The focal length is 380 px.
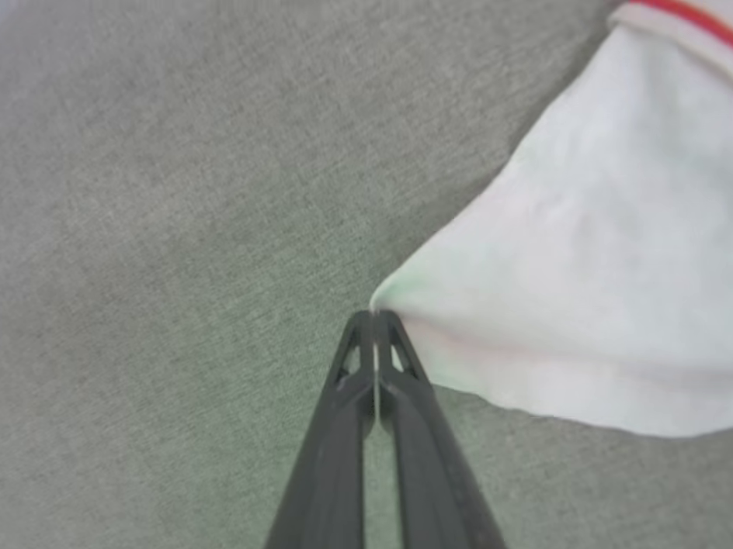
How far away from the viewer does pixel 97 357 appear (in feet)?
0.540

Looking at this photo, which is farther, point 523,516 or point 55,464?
point 55,464

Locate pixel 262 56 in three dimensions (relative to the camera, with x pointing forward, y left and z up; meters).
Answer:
(0.146, 0.040, 0.085)

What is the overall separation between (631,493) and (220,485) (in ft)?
0.486

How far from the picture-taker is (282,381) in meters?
0.147

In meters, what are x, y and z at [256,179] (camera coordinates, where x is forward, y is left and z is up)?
(0.148, 0.042, 0.037)

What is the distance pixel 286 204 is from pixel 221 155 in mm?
34

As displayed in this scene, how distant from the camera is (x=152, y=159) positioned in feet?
0.515

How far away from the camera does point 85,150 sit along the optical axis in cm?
16.2

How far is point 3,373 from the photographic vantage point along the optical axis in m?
0.177

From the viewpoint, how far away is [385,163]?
0.453 feet

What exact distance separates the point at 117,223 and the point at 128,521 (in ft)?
0.415

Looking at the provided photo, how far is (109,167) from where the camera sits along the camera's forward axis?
160 millimetres

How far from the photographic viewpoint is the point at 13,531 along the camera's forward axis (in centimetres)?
18.0

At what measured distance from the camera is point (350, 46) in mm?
140

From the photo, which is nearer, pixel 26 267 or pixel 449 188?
pixel 449 188

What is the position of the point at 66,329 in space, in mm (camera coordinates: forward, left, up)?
(168, 131, -24)

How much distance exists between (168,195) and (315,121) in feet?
0.221

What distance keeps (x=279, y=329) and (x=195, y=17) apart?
13.0cm

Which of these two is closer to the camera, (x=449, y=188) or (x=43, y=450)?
(x=449, y=188)

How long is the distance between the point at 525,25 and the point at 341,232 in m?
0.097
